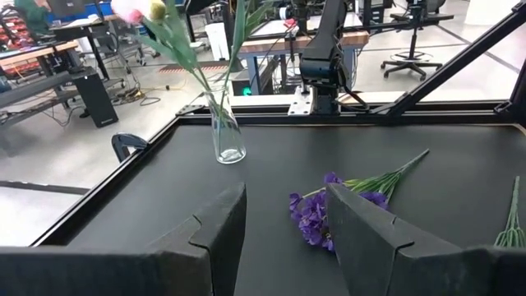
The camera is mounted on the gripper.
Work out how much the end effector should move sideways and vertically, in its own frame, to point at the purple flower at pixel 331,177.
7.5 cm to the right, then 9.4 cm down
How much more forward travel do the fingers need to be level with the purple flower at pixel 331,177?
21.5 cm
